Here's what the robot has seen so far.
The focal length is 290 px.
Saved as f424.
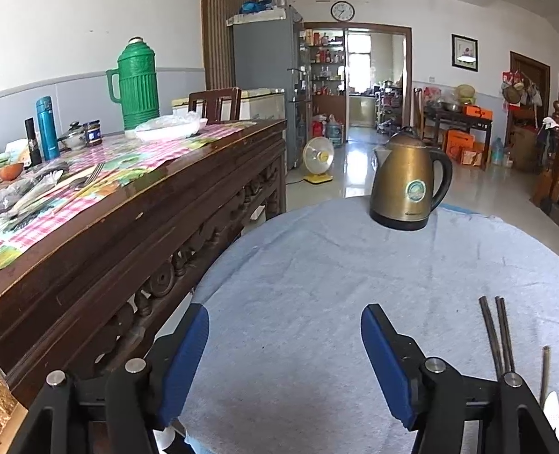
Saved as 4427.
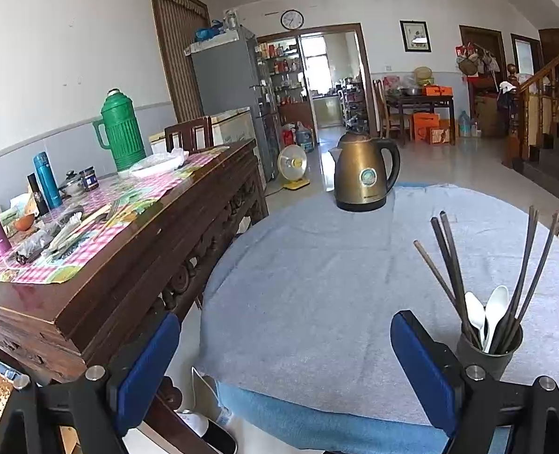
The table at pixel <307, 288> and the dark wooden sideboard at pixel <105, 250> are 36.6 cm apart.
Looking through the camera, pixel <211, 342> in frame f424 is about 37.1 cm away.
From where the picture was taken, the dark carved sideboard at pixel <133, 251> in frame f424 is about 33.3 cm away.
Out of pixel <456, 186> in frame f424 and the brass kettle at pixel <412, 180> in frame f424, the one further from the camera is pixel <456, 186> in frame f424.
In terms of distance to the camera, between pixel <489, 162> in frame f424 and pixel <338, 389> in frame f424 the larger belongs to pixel <489, 162> in frame f424.
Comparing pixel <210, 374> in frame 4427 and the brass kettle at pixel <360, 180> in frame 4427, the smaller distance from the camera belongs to pixel <210, 374> in frame 4427.
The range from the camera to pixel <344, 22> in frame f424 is 359.2 cm.
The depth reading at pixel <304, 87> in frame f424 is 325.3 cm.
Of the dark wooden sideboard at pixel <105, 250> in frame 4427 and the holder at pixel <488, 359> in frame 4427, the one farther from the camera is the dark wooden sideboard.
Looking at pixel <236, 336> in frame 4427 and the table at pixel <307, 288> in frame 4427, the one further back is the table at pixel <307, 288> in frame 4427.
